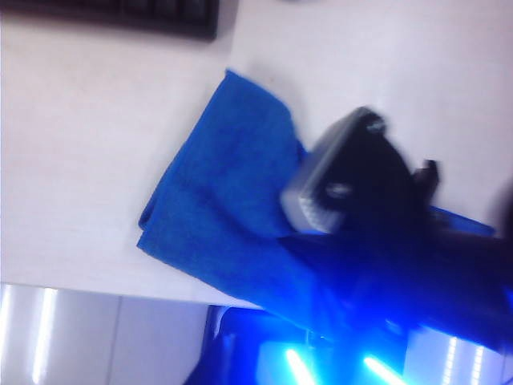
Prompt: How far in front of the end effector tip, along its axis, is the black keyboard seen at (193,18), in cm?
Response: 22.0 cm

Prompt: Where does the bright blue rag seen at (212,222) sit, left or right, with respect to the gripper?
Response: left

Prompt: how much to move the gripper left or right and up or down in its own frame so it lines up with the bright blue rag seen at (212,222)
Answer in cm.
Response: left 3.0 cm, then down 7.2 cm

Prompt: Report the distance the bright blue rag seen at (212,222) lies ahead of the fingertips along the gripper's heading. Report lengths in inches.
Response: 6.4 in

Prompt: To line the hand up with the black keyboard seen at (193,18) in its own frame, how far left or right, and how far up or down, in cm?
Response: left 4.2 cm, then up 6.3 cm

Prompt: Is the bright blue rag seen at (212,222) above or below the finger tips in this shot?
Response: above

